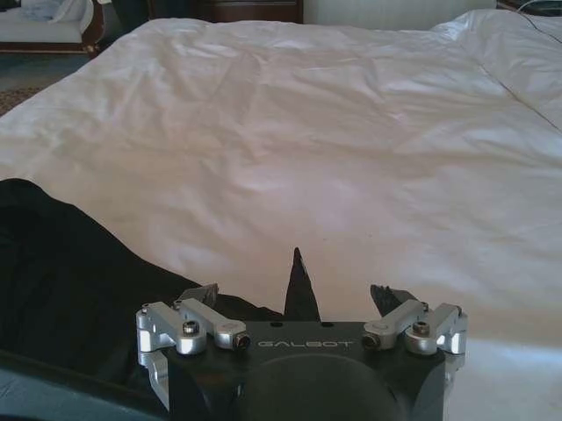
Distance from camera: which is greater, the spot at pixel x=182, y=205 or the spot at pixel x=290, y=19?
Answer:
The spot at pixel x=290, y=19
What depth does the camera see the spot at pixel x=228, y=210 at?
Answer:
Around 45 cm
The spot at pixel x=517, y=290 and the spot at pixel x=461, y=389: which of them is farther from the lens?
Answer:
The spot at pixel x=517, y=290
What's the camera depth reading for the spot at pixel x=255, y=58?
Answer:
Around 94 cm
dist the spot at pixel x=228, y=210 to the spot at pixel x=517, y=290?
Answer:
Around 33 cm
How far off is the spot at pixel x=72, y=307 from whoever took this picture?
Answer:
Around 31 cm
